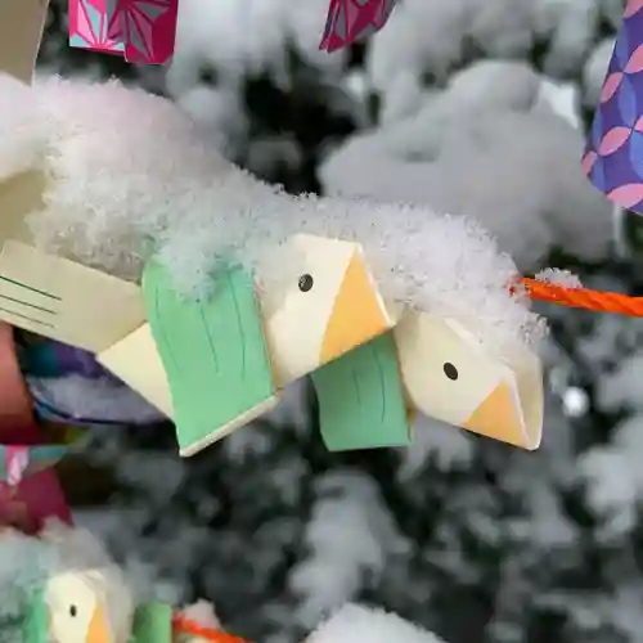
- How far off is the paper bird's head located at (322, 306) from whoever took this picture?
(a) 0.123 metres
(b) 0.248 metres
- (b)
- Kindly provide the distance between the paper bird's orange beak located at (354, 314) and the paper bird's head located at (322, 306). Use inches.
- 0.2 inches
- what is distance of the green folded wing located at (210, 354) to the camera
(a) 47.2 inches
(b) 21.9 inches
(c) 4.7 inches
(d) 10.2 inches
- (d)
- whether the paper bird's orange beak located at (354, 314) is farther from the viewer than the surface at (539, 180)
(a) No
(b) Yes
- (a)
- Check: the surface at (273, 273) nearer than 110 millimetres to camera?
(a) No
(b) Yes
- (a)
